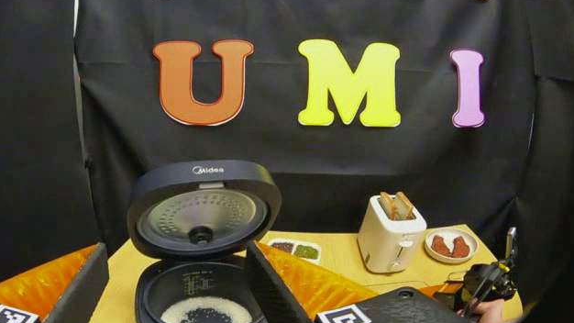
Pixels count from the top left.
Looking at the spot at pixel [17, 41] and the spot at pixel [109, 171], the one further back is the spot at pixel [109, 171].
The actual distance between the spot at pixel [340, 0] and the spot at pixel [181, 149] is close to 75 cm.
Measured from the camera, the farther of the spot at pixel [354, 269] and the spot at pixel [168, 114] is the spot at pixel [168, 114].
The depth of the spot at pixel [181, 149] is 88 cm.
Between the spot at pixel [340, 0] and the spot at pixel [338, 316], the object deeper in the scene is the spot at pixel [340, 0].
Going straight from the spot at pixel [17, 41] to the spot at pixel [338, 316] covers 91 cm.
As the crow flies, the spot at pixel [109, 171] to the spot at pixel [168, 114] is 32 cm.
